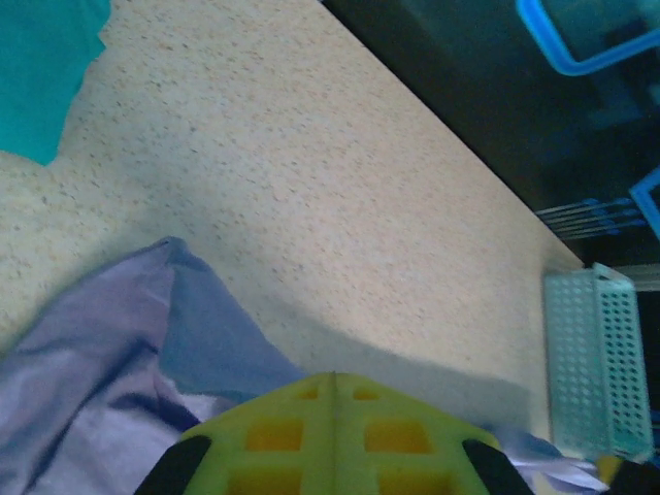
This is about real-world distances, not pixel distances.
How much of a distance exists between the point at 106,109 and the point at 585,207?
67.5 centimetres

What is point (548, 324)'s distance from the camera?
63.3 centimetres

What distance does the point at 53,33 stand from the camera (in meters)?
0.203

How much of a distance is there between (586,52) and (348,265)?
324 mm

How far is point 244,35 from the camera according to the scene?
1.109 ft

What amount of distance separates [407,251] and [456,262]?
0.315 feet

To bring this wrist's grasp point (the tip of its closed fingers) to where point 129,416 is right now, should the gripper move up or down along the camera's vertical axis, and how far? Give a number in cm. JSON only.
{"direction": "down", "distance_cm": 6.3}

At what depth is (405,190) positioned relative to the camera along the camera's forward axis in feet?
1.492

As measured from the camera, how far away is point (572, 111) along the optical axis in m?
0.473

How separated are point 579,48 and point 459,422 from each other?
1.519 ft

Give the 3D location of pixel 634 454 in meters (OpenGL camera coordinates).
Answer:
(0.488, -0.332, -0.637)

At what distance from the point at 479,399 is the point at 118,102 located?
0.491 m

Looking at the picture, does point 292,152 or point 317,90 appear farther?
point 317,90

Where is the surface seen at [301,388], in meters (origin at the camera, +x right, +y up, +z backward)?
(-0.006, -0.029, -0.081)

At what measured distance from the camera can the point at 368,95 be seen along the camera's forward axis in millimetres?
435

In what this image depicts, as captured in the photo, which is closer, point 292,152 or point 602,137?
point 292,152

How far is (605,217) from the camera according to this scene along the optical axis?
65.2 cm

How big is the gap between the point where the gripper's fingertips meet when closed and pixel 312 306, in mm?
254

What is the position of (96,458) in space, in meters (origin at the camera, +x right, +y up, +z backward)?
(-0.132, -0.120, -0.225)

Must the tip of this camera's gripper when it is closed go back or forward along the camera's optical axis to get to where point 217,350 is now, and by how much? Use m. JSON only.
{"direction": "forward", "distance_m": 0.124}

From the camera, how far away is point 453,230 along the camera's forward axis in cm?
50.8

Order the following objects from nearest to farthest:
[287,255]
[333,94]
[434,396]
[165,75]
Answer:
[165,75]
[287,255]
[333,94]
[434,396]

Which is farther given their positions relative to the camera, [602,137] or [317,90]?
[602,137]

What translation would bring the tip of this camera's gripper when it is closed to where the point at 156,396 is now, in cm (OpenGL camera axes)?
(-10.6, -5.6, -14.8)

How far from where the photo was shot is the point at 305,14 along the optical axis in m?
0.389

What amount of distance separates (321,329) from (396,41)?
31.9cm

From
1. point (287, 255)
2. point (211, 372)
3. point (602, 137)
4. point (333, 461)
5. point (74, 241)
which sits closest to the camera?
point (333, 461)
